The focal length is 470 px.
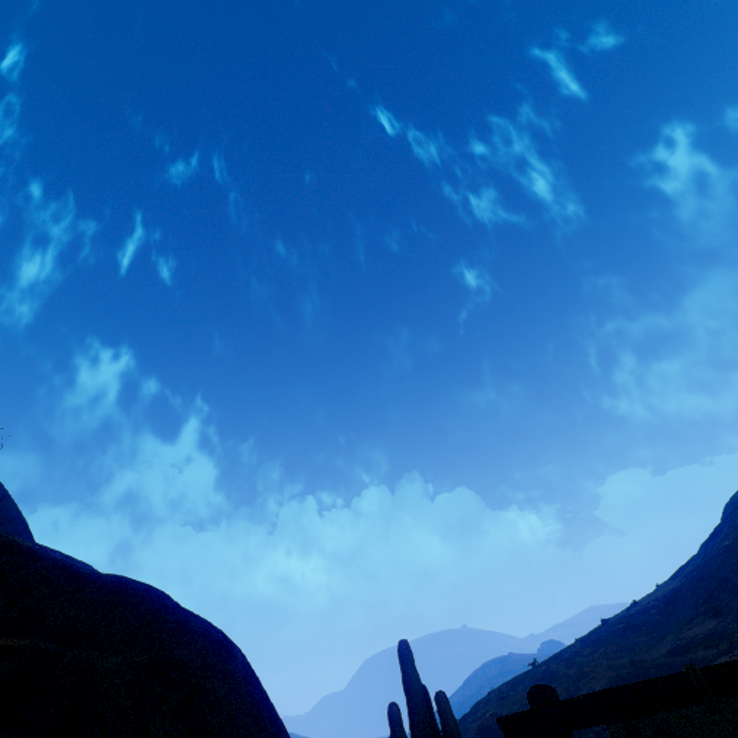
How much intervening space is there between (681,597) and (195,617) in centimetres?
3805

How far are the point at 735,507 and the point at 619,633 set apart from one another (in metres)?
15.8

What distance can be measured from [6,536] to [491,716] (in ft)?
100

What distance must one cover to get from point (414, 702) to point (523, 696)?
103 feet

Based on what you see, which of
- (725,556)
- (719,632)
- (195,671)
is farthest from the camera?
(725,556)

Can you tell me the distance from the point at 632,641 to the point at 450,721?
31401mm

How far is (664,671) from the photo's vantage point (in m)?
22.6

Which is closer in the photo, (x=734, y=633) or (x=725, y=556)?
(x=734, y=633)

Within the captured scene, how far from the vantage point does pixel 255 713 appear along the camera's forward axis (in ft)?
22.4

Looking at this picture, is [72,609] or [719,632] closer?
[72,609]

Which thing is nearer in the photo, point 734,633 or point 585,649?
point 734,633

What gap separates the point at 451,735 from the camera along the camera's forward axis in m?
8.65

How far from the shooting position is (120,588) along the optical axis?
27.4 feet

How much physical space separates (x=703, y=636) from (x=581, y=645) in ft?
45.5

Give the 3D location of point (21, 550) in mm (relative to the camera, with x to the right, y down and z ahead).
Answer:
(-6453, 3378, 8128)

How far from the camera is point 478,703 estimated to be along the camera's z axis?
1603 inches

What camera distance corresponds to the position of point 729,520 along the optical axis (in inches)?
1575

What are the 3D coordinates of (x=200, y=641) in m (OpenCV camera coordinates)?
(-2.90, 4.66, 7.53)

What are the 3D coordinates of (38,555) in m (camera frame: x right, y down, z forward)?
(-6.38, 3.60, 8.47)

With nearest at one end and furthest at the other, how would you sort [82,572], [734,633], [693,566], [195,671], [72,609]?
1. [195,671]
2. [72,609]
3. [82,572]
4. [734,633]
5. [693,566]

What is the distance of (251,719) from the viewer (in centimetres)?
664

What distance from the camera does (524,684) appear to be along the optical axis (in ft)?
117

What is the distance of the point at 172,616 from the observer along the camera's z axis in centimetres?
797
